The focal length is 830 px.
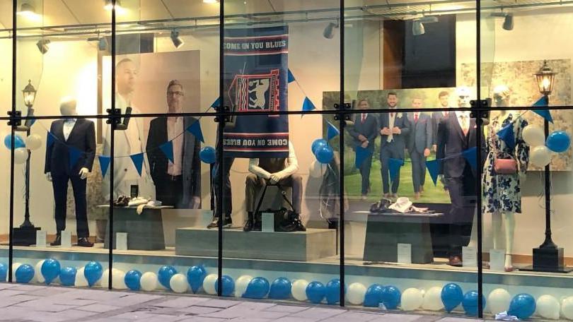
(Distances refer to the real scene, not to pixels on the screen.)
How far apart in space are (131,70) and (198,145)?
137 cm

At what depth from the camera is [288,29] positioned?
9844mm

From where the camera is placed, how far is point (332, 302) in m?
9.34

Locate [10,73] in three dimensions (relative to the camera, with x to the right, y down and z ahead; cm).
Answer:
(-370, -118, 1112)

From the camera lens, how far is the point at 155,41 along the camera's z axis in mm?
10578

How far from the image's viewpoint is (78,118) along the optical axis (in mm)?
10742

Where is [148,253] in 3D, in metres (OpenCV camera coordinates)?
(-1.73, 1.17, 10.43)

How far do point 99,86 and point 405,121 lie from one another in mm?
4038

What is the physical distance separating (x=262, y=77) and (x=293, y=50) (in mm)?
495

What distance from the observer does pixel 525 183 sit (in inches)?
359

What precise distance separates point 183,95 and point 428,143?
10.2ft

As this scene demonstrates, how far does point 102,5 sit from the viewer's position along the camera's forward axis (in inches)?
423

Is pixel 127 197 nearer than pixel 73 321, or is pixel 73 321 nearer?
pixel 73 321

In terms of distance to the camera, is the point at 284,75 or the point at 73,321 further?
the point at 284,75

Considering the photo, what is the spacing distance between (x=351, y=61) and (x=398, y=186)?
153cm

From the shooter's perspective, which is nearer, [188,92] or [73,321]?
[73,321]

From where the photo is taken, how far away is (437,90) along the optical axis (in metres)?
9.12

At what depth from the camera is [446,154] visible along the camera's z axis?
9109 millimetres

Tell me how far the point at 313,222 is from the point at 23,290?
3771 mm

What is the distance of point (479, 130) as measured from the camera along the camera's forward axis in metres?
8.86

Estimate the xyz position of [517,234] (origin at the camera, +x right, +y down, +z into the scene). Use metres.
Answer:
(2.51, 0.80, 9.02)
